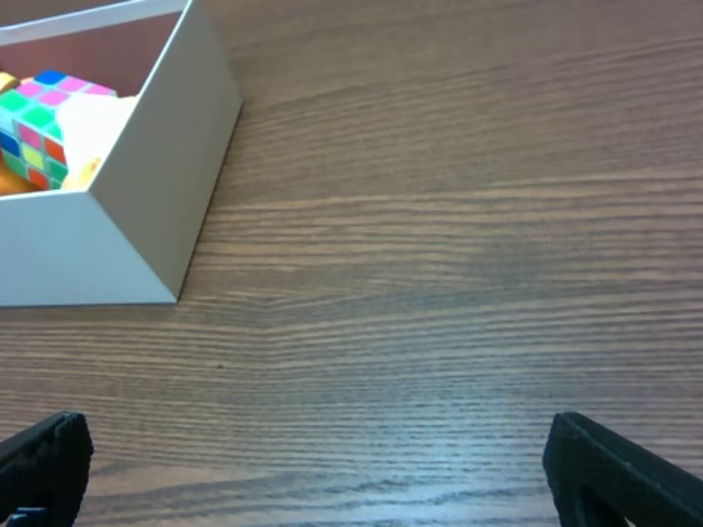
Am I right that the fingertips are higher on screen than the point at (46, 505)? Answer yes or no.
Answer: yes
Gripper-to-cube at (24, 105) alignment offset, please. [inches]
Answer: 6.8 left / 1.5 up
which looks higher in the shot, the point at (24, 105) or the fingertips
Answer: the point at (24, 105)
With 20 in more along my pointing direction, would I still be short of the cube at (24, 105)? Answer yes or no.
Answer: no
